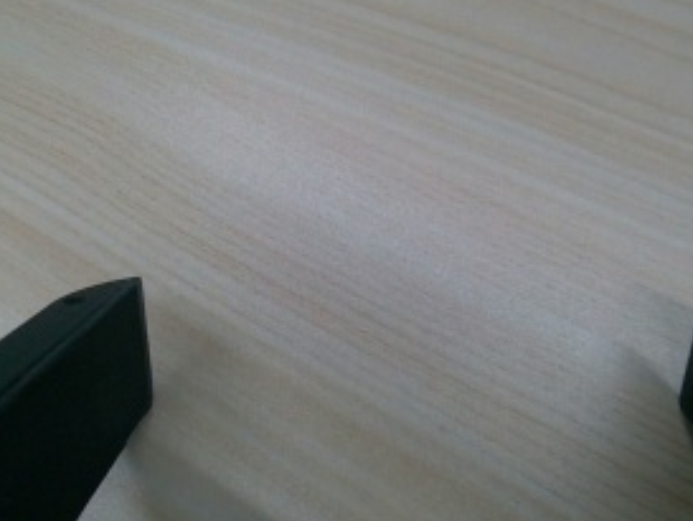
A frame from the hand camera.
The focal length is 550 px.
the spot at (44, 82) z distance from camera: 132 mm
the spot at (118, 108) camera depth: 128 mm
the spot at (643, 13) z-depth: 140 mm
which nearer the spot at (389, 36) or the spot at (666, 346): the spot at (666, 346)
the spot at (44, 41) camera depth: 138 mm
